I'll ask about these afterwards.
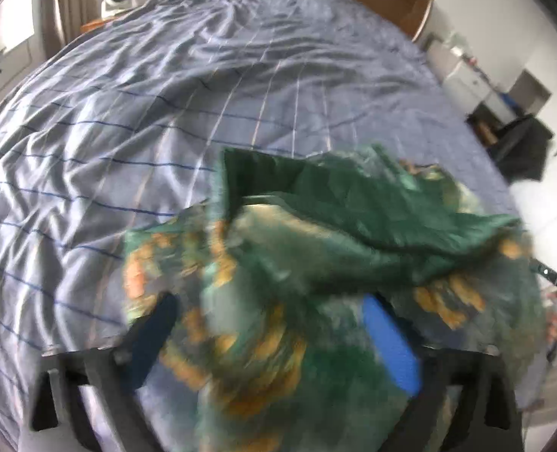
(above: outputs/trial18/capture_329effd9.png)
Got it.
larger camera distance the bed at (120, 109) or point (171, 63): point (171, 63)
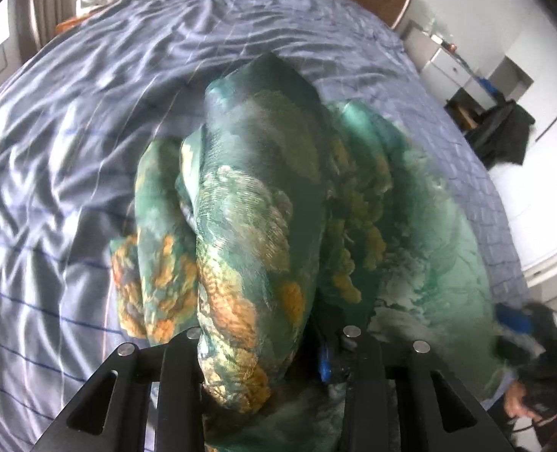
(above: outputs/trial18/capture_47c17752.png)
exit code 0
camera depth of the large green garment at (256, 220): 7 centimeters
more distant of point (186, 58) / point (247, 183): point (186, 58)
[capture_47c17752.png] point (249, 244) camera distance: 7 centimeters
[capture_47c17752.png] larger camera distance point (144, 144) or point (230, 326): point (144, 144)
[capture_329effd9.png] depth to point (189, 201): 19 centimeters
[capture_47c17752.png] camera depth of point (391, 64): 74 centimeters
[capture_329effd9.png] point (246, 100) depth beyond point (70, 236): 14 centimeters
